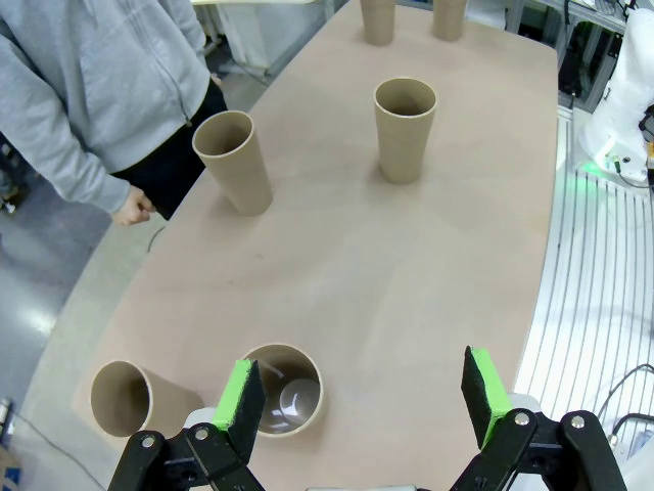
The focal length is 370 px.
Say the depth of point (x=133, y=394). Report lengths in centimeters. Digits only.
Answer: 39.0
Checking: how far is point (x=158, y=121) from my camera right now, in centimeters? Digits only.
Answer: 64.2
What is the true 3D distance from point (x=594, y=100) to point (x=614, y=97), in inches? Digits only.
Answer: 58.6
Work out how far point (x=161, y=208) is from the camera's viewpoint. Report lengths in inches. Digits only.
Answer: 32.2
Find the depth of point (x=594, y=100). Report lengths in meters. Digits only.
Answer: 1.649
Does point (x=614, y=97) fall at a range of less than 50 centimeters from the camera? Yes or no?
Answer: No
